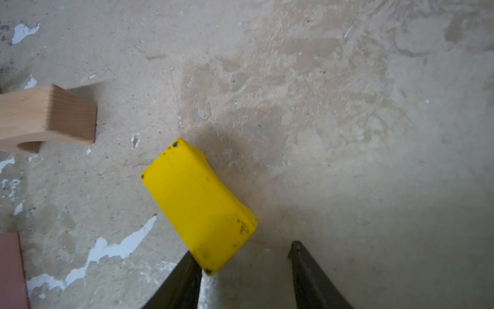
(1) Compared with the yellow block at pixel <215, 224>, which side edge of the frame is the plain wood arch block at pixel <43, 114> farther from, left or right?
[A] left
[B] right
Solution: [B] right
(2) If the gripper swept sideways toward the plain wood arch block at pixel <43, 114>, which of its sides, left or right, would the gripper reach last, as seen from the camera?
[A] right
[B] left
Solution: [B] left
